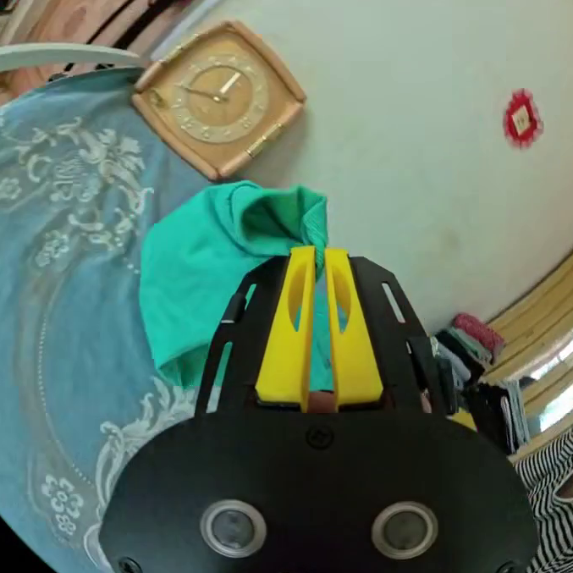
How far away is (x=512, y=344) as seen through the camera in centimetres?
142.5

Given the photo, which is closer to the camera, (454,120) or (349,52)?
(349,52)

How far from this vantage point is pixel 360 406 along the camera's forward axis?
0.06 meters

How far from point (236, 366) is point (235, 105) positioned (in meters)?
0.80

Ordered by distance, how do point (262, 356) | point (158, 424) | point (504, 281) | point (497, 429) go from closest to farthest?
point (262, 356)
point (158, 424)
point (497, 429)
point (504, 281)

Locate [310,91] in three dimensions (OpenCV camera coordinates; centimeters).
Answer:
(6.1, -66.0, 63.9)

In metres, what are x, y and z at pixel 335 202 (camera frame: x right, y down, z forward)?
(0.198, -0.344, 0.924)

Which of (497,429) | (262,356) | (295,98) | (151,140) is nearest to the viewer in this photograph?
(262,356)

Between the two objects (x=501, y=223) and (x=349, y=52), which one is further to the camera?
(x=501, y=223)

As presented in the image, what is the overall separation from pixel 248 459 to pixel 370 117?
0.96 meters

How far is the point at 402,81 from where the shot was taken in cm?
58.2

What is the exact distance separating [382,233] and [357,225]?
0.13 meters

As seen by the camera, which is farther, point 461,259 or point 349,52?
point 461,259

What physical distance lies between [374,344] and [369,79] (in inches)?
36.77

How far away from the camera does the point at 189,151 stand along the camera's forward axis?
0.60m

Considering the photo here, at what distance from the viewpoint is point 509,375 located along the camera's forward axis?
1.35 meters

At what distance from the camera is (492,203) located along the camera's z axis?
0.89 meters

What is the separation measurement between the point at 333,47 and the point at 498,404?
191.6 centimetres

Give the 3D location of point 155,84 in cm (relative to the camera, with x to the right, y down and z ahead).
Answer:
(-42.0, -57.2, 48.7)

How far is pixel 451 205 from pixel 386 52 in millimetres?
746

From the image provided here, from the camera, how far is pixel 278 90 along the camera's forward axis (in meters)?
0.60

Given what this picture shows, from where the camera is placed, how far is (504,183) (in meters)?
0.81

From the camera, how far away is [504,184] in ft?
2.66
